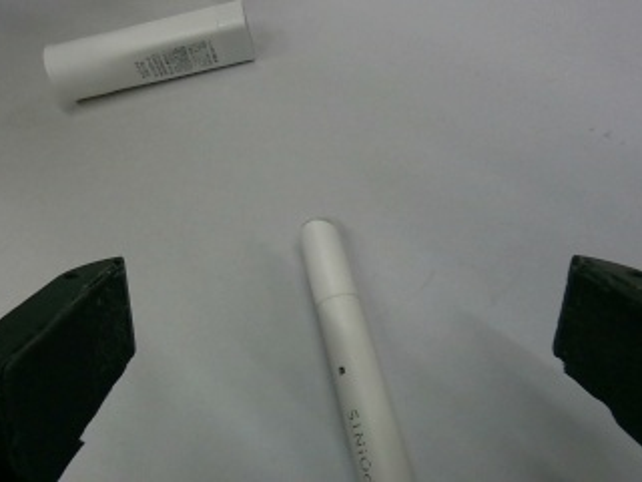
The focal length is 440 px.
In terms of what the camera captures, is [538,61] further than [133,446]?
Yes

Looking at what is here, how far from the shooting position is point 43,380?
2.36 inches

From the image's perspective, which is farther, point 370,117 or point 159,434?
point 370,117

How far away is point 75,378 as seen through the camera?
67mm

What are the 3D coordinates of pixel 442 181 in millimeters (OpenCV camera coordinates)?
(41, -20, 150)

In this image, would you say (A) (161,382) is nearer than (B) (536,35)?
Yes

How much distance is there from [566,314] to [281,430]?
75 millimetres

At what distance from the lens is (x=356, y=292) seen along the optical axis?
125mm

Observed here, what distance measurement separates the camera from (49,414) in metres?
0.061

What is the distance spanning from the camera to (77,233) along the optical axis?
158 mm

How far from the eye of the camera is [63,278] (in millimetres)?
77

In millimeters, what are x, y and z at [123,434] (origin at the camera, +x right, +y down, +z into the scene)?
(-55, 54, 119)

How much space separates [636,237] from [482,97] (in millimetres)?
72

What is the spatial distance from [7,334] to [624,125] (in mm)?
183

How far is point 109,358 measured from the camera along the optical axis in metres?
0.077

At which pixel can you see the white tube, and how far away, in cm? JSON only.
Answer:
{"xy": [147, 53], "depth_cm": 18.2}

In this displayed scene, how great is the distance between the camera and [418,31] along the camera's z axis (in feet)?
0.629

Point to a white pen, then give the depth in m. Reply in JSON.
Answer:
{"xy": [346, 340], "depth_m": 0.115}

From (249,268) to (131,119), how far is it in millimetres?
97
